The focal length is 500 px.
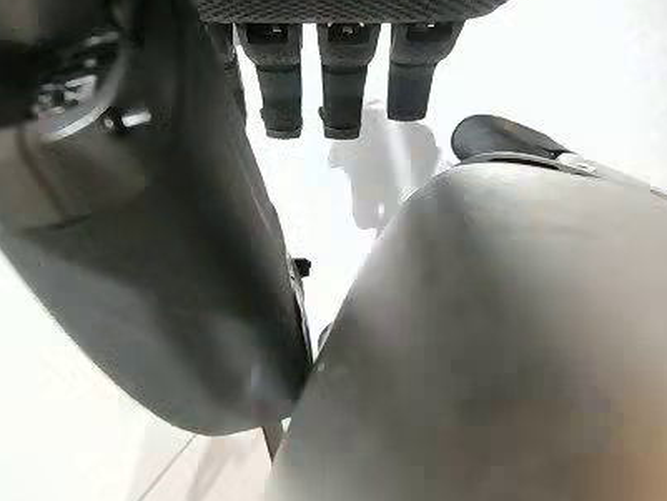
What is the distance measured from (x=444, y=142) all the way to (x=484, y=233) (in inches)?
18.12

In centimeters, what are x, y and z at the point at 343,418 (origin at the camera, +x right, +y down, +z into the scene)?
(0.1, 2.6, 8.1)

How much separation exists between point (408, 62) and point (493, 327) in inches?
4.13

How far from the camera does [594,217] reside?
3.91 inches

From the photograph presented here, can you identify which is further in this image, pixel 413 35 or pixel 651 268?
pixel 413 35

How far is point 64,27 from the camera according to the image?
0.044 meters

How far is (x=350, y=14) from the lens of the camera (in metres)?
0.091

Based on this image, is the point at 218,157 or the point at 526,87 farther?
the point at 526,87

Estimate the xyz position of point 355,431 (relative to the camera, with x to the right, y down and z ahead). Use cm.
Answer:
(0.3, 2.7, 7.7)

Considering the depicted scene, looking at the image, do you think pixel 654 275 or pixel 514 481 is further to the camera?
pixel 654 275

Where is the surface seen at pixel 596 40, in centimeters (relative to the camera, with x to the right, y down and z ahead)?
(27.4, -22.0, 53.3)

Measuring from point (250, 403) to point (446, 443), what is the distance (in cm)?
3.2

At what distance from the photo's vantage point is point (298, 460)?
8.4 cm

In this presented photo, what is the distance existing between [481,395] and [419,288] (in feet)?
0.087

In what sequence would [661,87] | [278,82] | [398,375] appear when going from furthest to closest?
[661,87] → [278,82] → [398,375]

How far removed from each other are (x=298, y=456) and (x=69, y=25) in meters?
0.070

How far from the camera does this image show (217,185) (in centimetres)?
5.4

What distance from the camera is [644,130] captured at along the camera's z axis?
525 millimetres

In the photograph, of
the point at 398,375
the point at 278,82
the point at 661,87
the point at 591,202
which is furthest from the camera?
the point at 661,87

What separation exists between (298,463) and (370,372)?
0.74 inches

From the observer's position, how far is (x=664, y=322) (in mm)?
71

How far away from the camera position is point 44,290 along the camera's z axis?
2.31 inches

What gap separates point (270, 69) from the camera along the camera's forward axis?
0.496 feet
